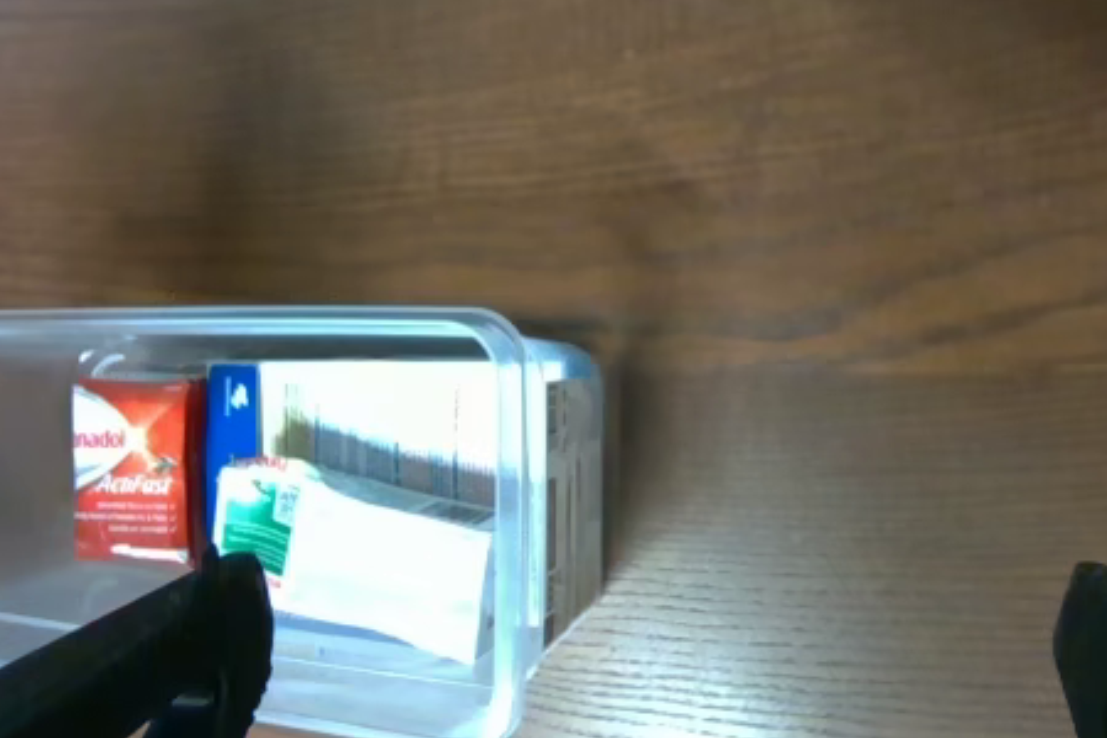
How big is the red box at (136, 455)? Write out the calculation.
Actual size ≈ 7.3 cm
Edges: (136, 382), (136, 557)
Apparent size = 557 - 382 = 175 px
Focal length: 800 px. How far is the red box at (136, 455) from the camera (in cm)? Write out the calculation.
Depth = focal length * actual size / apparent size = 800 * 7.3 / 175 = 33.4 cm
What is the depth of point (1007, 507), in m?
0.281
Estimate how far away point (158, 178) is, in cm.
40.2
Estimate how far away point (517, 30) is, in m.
0.345
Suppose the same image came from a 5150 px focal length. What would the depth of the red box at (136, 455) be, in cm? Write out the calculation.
Depth = focal length * actual size / apparent size = 5150 * 7.3 / 175 = 214.8 cm
